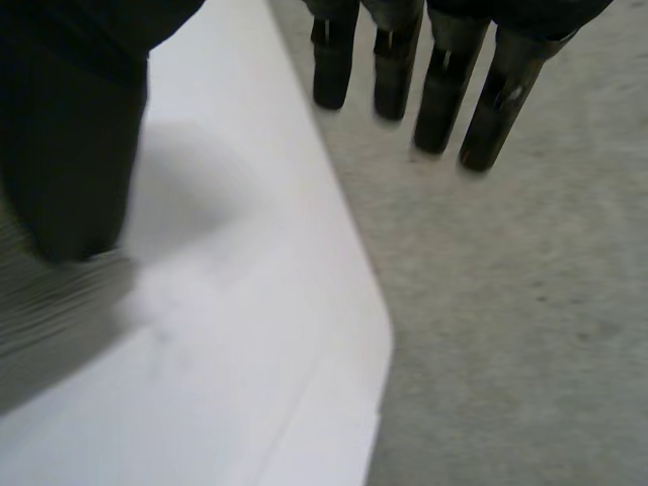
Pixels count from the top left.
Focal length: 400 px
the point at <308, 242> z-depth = 40.9cm
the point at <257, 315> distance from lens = 29.0cm
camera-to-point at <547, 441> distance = 59.1cm
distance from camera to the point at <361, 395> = 42.1cm
